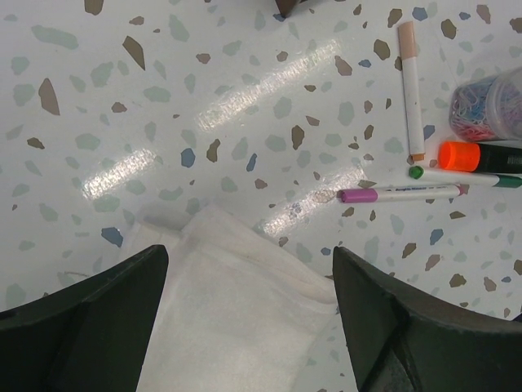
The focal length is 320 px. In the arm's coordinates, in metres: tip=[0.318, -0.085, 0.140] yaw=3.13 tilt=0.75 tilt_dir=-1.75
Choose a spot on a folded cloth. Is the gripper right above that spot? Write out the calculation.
Folded cloth: pixel (236, 318)
Where the gripper would land: (233, 215)
Error right in the image: about 0.002 m
Error up in the image: about -0.084 m
Image right, in the arm's axes = (cos(yaw), sin(yaw)) = (cos(3.13), sin(3.13)) = (-1.000, 0.012)
Image up, in the arm's axes = (-sin(yaw), cos(yaw)) = (-0.012, -1.000)
Move = error right * image right + error up * image up = 0.002 * (-1.000, 0.012) + (-0.084) * (-0.012, -1.000) = (-0.001, 0.084) m
Target = tip + move = (0.318, -0.085) + (-0.001, 0.084) = (0.317, -0.001) m
Distance to move = sqrt((-0.001)^2 + 0.084^2) = 0.084 m
Lined up (within 0.02 m)? 0.084 >= 0.02, so no
